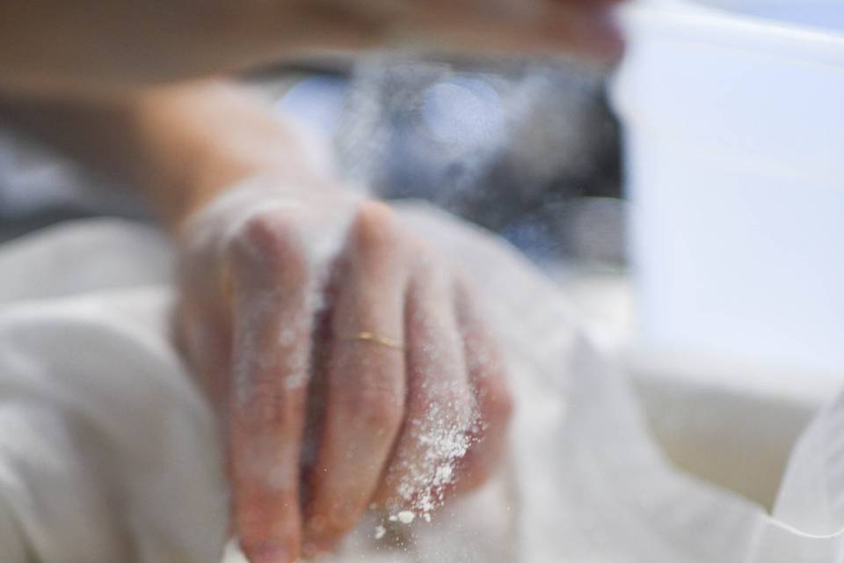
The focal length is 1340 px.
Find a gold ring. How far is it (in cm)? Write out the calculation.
Location: (375, 340)
Endpoints: (343, 339), (403, 345)
Apparent span = √((403 − 343)² + (345 − 339)²) = 60 px
True span ≈ 1.7 cm
Distance from the camera = focal length × true span / apparent span = 1340 × 1.7 / 60 = 38.0 cm
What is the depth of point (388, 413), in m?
0.363
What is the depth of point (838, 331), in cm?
44.5
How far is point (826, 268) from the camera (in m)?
0.439
